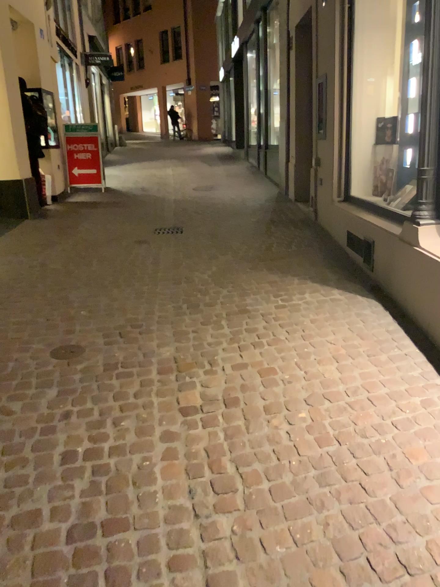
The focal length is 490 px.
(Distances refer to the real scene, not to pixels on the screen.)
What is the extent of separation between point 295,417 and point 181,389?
632 millimetres

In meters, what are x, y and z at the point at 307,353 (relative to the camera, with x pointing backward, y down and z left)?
(-2.83, 0.38, -0.51)

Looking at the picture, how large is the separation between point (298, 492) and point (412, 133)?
3.34 meters

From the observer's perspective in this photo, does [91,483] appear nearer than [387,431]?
Yes

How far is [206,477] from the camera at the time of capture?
76.7 inches

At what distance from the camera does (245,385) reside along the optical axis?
257 centimetres

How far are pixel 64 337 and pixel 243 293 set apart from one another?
1383 millimetres

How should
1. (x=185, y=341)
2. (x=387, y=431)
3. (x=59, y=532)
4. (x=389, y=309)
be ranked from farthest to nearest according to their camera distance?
(x=389, y=309) → (x=185, y=341) → (x=387, y=431) → (x=59, y=532)

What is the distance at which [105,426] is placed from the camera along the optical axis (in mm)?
2266

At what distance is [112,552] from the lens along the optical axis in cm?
161

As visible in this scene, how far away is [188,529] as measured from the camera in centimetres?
170

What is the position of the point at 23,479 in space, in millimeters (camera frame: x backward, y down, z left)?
(-1935, 762, 778)

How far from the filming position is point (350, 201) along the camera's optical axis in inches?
179

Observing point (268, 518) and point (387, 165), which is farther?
point (387, 165)

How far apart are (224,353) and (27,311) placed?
159 cm

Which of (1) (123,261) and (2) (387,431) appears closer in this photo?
(2) (387,431)

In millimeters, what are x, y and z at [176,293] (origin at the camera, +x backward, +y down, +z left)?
(-3898, 52, 340)

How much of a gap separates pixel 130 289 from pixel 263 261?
1.28m

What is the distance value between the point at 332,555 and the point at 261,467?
0.47m

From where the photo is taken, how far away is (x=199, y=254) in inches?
192

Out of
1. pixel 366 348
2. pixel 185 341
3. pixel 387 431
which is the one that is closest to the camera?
pixel 387 431

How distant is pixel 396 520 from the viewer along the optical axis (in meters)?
1.67

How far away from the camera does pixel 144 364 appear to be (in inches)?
111
